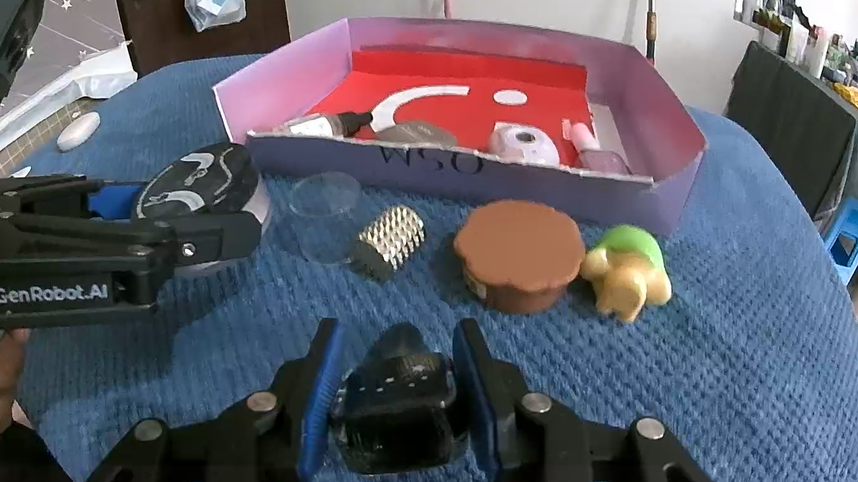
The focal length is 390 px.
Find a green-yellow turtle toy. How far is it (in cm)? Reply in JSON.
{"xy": [628, 270], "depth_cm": 14.9}
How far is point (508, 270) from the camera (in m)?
0.16
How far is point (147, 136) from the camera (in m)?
0.36
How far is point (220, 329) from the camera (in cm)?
17.2
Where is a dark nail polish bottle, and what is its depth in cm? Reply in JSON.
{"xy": [400, 400], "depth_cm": 9.0}
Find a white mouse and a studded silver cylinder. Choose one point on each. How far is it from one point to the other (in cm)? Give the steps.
White mouse: pixel (79, 130), depth ≈ 37.8 cm
Studded silver cylinder: pixel (393, 238), depth ≈ 18.4 cm
Gap across the image ≈ 44.3 cm
Depth gap = 37.8 − 18.4 = 19.4 cm
Total distance = √(gap across the image² + depth gap²) = √(44.3² + 19.4²) = 48.4 cm
